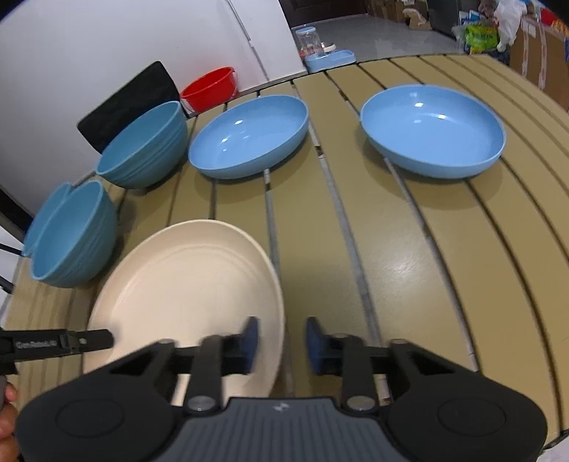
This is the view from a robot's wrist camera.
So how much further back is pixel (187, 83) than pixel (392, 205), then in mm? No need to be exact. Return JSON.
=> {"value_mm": 1207}
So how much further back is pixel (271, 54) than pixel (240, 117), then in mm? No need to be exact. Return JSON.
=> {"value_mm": 993}
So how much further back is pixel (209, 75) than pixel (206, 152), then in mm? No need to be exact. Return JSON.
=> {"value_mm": 1057}
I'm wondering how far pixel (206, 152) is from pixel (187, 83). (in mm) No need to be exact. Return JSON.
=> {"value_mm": 1457}
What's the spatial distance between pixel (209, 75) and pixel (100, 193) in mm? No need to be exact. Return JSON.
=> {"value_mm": 1434}
